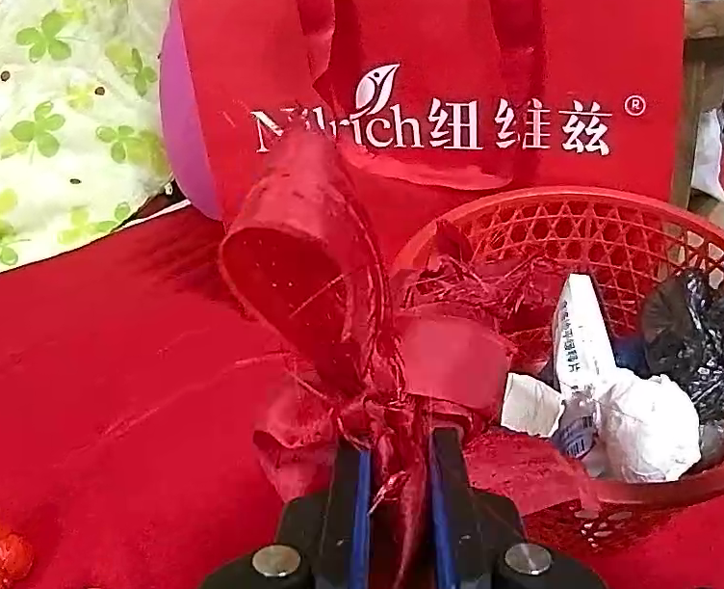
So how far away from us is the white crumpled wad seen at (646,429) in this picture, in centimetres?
25.3 centimetres
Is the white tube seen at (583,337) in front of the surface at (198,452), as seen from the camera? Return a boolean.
True
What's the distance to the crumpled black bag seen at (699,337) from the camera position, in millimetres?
290 millimetres
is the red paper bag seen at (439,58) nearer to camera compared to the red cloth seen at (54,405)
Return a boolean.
True
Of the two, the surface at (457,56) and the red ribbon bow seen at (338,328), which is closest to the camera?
The red ribbon bow seen at (338,328)
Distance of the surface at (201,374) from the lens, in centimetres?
48.2 centimetres
